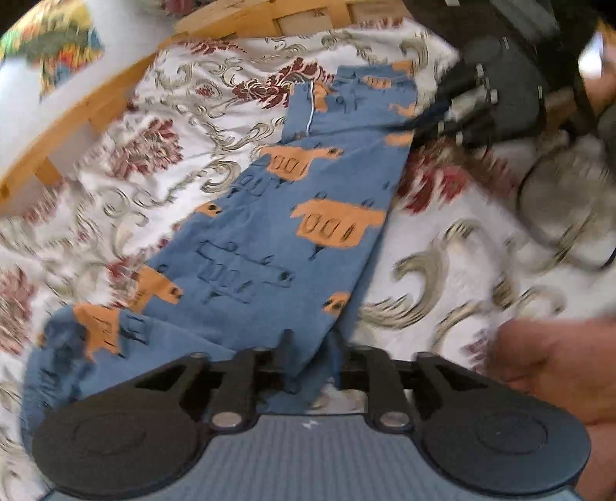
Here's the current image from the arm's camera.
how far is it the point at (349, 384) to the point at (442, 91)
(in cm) about 27.4 centimetres
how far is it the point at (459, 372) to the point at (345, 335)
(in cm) about 9.1 centimetres
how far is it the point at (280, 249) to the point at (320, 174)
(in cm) about 8.3 centimetres
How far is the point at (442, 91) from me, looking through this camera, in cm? about 22.0 centimetres
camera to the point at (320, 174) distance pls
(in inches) about 9.7 inches
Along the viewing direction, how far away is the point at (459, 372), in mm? about 77 millimetres
